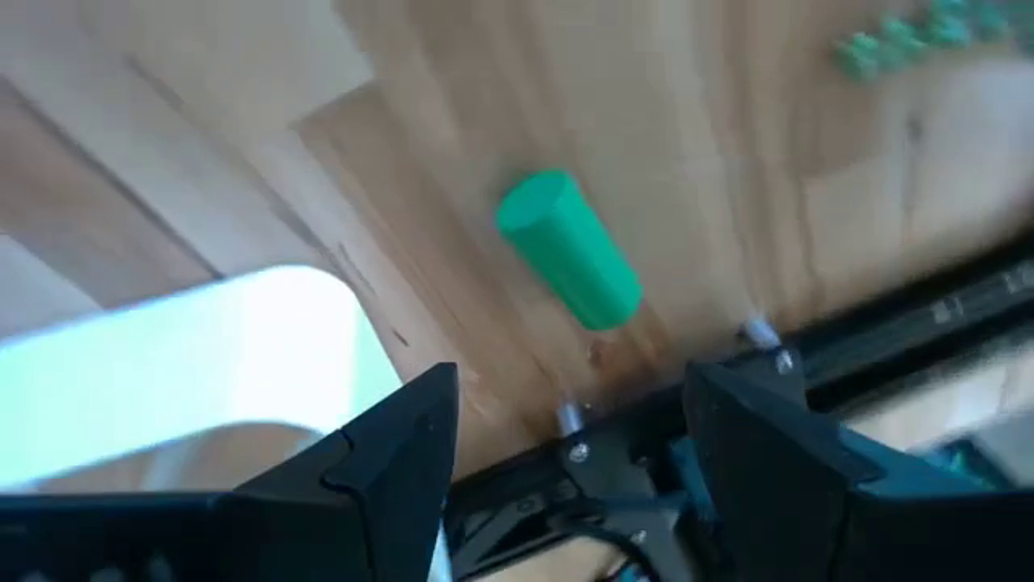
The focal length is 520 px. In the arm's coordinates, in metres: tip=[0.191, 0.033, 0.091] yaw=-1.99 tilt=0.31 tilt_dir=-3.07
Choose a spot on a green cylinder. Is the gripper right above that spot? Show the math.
Green cylinder: at (567, 253)
Going straight down, the gripper lands at: (516, 182)
Gap right in the image ≈ 0.016 m
Gap up in the image ≈ -0.020 m
Image right, in the arm's axes = (cos(yaw), sin(yaw)) = (cos(-1.99), sin(-1.99)) = (-0.407, -0.913)
Image up, in the arm's axes = (-sin(yaw), cos(yaw)) = (0.913, -0.407)
Move = gap right × image right + gap up × image up = 0.016 × (-0.407, -0.913) + (-0.020) × (0.913, -0.407) = (-0.025, -0.006) m
New position = tip + move = (0.191, 0.033) + (-0.025, -0.006) = (0.166, 0.027) m
Distance to move = √((-0.025)² + (-0.006)²) = 0.026 m
Lined up (within 0.02 m)? 0.026 ≥ 0.02, so no
